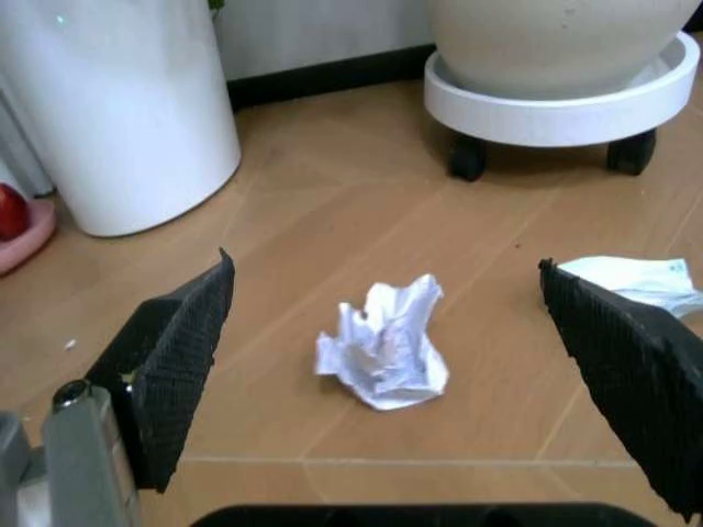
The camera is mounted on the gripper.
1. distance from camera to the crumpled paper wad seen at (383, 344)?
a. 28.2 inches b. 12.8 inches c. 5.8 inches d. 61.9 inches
b
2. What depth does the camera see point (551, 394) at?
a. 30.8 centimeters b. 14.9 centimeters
a
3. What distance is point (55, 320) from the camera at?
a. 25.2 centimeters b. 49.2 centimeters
b
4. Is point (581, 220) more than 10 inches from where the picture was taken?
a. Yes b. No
a
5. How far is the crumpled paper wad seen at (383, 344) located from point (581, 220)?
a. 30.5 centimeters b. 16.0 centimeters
a
